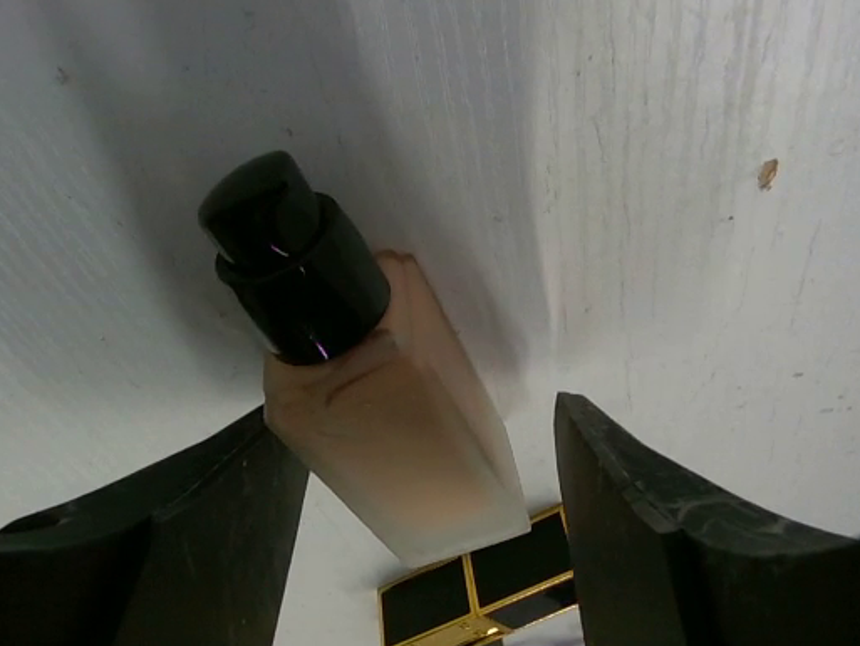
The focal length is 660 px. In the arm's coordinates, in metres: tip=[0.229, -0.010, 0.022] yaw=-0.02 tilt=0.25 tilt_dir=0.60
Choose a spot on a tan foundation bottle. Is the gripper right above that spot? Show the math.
Tan foundation bottle: at (378, 401)
Going straight down, the gripper lands at: (429, 399)
Error right in the picture: about -0.012 m
Error up in the picture: about 0.027 m
Picture right, in the arm's axes = (cos(yaw), sin(yaw)) = (cos(-0.02), sin(-0.02)) = (1.000, -0.020)
Picture up, in the arm's axes = (-sin(yaw), cos(yaw)) = (0.020, 1.000)
Move = error right * picture right + error up * picture up = -0.012 * (1.000, -0.020) + 0.027 * (0.020, 1.000) = (-0.011, 0.027) m
Target = tip + move = (0.229, -0.010) + (-0.011, 0.027) = (0.218, 0.017) m
Length of the move = sqrt((-0.011)^2 + 0.027^2) = 0.029 m
Lined up (within 0.02 m)? 0.029 >= 0.02, so no
